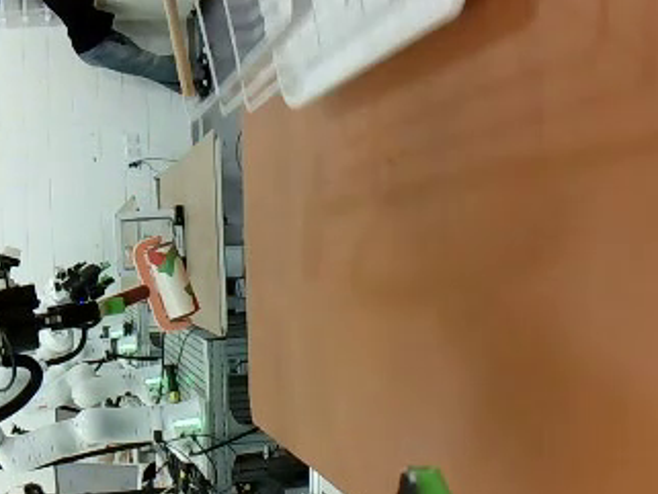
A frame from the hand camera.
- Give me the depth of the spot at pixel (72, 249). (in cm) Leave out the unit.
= 311.8
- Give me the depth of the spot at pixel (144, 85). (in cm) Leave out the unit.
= 335.0
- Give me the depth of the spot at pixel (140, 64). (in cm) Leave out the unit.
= 328.0
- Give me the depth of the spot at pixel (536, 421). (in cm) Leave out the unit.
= 53.4
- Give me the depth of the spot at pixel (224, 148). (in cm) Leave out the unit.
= 203.7
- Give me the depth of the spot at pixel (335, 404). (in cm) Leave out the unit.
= 95.5
